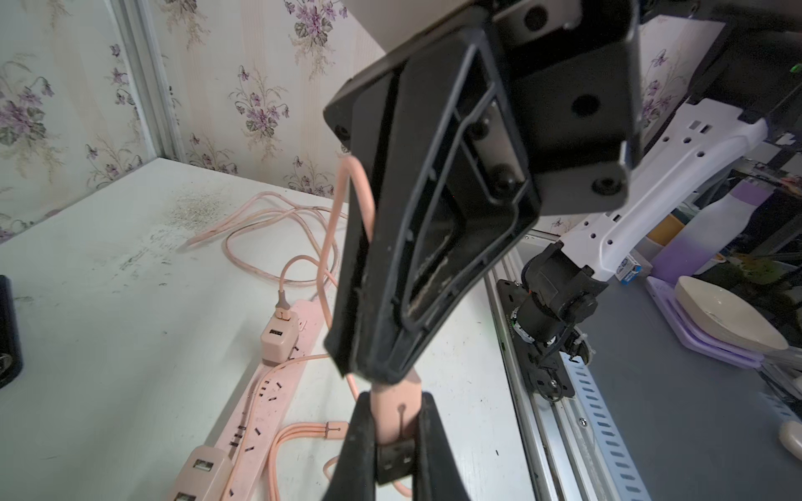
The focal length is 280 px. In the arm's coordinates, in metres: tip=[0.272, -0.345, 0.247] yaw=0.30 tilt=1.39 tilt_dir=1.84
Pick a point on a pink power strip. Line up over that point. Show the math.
Pink power strip: at (274, 390)
Going straight down, the gripper lands at: (396, 406)
Error right in the picture ≈ -0.090 m
Error up in the picture ≈ 0.101 m
Picture right, in the arm's axes = (cos(yaw), sin(yaw)) = (cos(0.30), sin(0.30)) = (0.955, 0.296)
Picture up, in the arm's axes = (-sin(yaw), cos(yaw)) = (-0.296, 0.955)
Move = error right × picture right + error up × picture up = -0.090 × (0.955, 0.296) + 0.101 × (-0.296, 0.955) = (-0.116, 0.070) m
New position = tip + move = (0.272, -0.345) + (-0.116, 0.070) = (0.156, -0.275) m
Length of the move = √((-0.116)² + 0.070²) = 0.135 m
Lined up already (within 0.02 m)? 0.135 ≥ 0.02, so no
